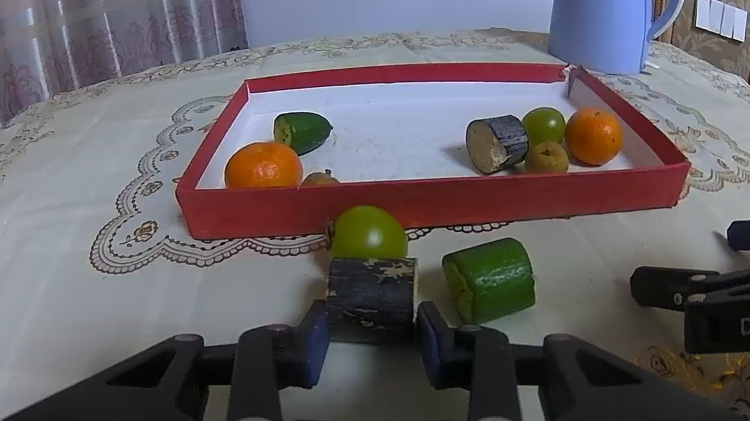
[request] Let's figure out how wide the cut green fruit @ (489, 277) is.
[reply] 4 cm
